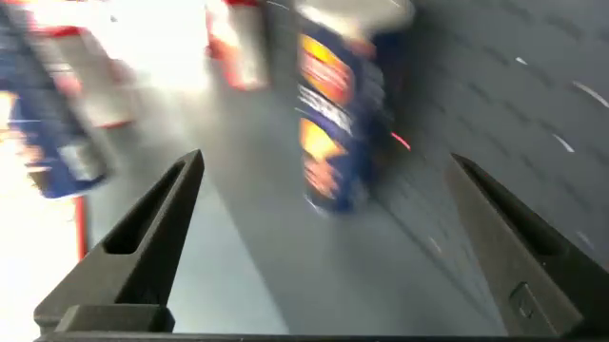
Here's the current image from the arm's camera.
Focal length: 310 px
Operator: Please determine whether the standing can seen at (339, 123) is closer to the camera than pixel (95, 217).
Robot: Yes
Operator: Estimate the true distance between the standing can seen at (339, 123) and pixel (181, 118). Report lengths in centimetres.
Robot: 30.4 cm or so.
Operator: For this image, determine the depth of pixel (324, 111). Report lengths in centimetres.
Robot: It's roughly 26.2 cm from the lens.
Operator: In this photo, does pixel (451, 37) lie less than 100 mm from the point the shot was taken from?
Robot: No
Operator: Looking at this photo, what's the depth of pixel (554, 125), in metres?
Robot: Estimated at 0.191 m.
